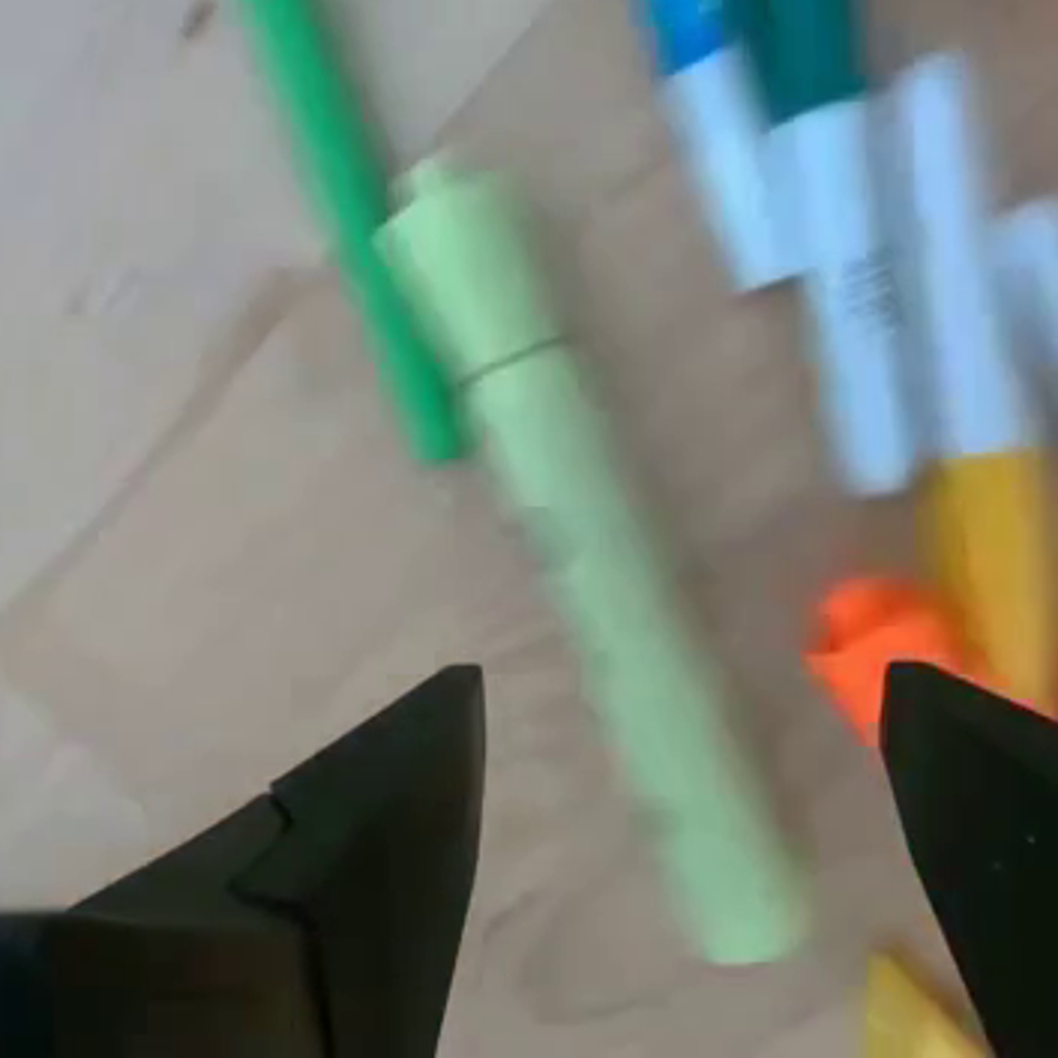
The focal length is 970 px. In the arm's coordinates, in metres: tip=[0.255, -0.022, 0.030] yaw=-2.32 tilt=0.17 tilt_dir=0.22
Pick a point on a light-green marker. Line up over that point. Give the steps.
Light-green marker: pixel (594, 621)
Where the gripper would land: (690, 589)
Error right in the picture ≈ -0.015 m
Error up in the picture ≈ -0.006 m
Picture right, in the arm's axes = (cos(yaw), sin(yaw)) = (cos(-2.32), sin(-2.32)) = (-0.681, -0.732)
Picture up, in the arm's axes = (-sin(yaw), cos(yaw)) = (0.732, -0.681)
Move = error right × picture right + error up × picture up = -0.015 × (-0.681, -0.732) + (-0.006) × (0.732, -0.681) = (0.006, 0.015) m
Target = tip + move = (0.255, -0.022) + (0.006, 0.015) = (0.261, -0.007) m
Distance to move = √(0.006² + 0.015²) = 0.016 m
Lined up already (within 0.02 m)? 0.016 < 0.02, so yes
